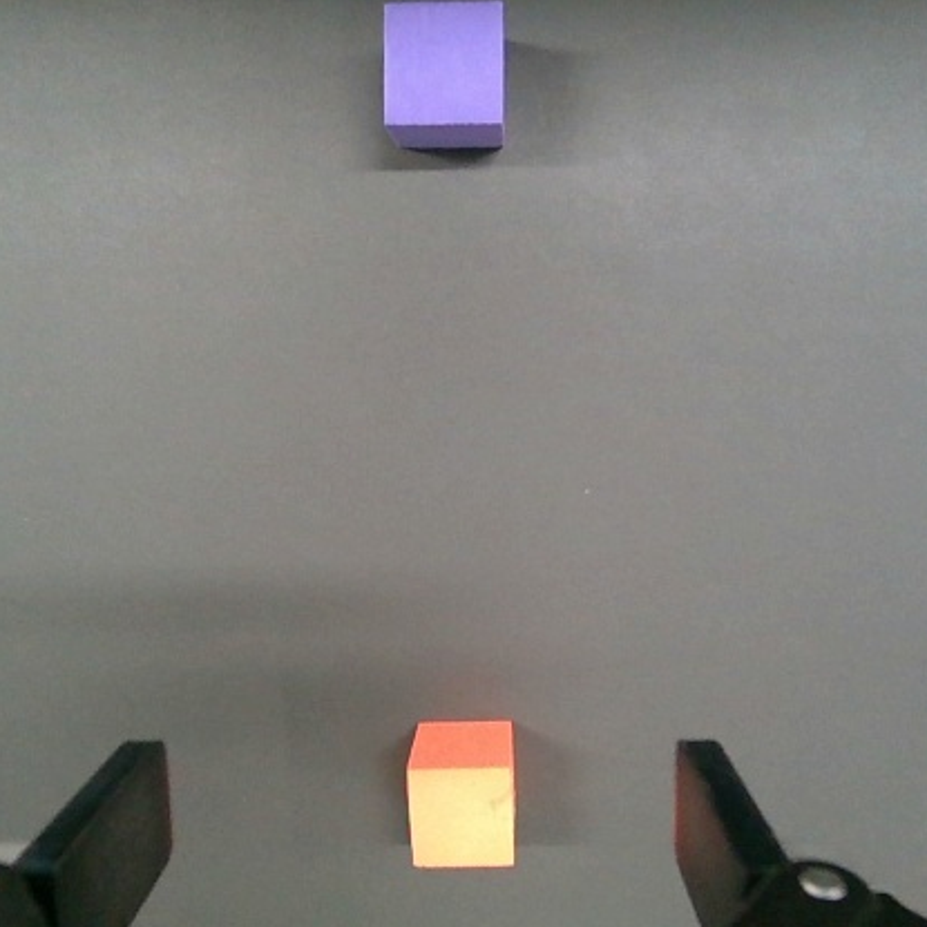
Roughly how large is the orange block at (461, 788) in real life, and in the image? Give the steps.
Actual size ≈ 8.3 cm
Edges: (461, 722), (461, 865)
Size in pixels = 865 - 722 = 143 px
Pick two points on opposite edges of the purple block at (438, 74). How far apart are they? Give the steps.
Actual size ≈ 6.2 cm
Edges: (385, 74), (503, 74)
Size in pixels = 503 - 385 = 118 px
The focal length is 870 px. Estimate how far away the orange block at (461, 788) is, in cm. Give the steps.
Distance from the camera = focal length × actual size / size in pixels = 870 × 8.3 / 143 = 50.5 cm
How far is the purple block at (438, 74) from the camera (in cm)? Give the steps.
Distance from the camera = focal length × actual size / size in pixels = 870 × 6.2 / 118 = 45.7 cm
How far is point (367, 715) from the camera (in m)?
0.561
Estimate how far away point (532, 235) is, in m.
0.509
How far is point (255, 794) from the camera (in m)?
0.575
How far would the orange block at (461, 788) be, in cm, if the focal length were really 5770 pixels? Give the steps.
Distance from the camera = focal length × actual size / size in pixels = 5770 × 8.3 / 143 = 334.9 cm
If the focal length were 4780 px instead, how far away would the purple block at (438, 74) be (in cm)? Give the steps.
Distance from the camera = focal length × actual size / size in pixels = 4780 × 6.2 / 118 = 251.2 cm
